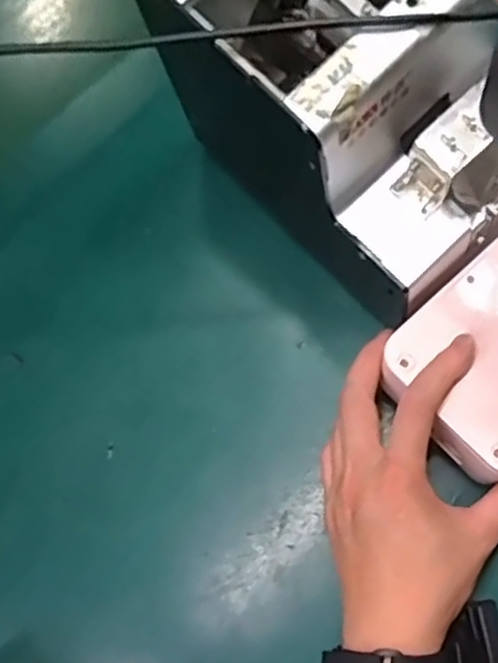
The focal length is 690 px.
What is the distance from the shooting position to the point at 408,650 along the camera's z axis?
29.9 cm

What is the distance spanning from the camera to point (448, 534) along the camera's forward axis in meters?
0.320

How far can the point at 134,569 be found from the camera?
17.06 inches

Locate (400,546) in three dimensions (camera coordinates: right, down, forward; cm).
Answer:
(7.4, 10.5, 31.4)

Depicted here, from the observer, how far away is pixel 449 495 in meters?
0.382

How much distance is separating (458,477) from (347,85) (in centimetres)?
21.5

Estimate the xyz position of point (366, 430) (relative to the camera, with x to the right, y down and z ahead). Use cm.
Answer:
(6.2, 5.3, 34.9)

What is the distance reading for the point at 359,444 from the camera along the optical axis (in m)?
0.344

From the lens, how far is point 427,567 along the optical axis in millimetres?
313

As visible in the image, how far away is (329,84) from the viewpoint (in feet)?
1.002

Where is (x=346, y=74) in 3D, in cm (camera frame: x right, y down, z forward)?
(4.4, -10.2, 30.6)

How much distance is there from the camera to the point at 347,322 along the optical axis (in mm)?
418

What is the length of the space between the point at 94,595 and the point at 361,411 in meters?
0.211

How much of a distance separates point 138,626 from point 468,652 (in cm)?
20.9

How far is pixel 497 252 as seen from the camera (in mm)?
368

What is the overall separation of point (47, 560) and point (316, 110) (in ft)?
1.007
